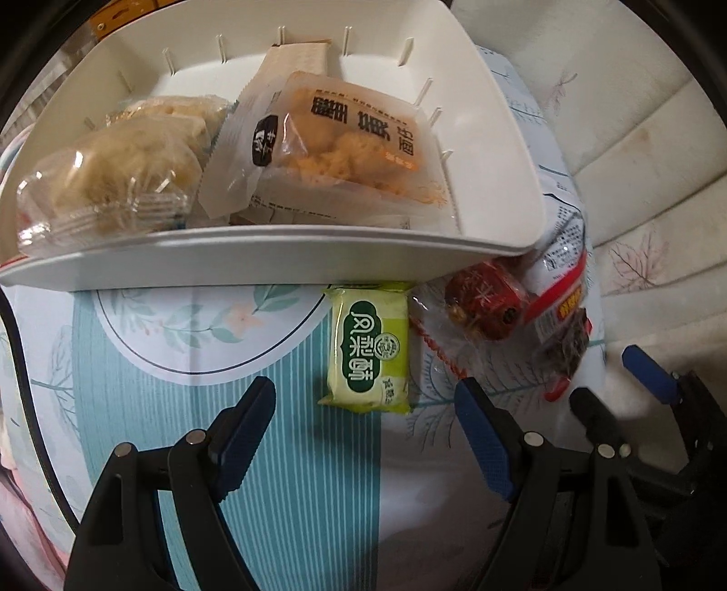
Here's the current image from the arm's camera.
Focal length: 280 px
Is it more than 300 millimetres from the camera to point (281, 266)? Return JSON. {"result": false}
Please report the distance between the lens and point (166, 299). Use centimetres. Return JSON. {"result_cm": 13.8}
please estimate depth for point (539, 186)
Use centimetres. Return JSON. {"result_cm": 8.1}
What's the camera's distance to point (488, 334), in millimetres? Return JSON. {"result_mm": 141}
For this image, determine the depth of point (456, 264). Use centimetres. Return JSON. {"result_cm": 10.3}
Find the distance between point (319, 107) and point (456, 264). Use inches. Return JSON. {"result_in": 3.4}
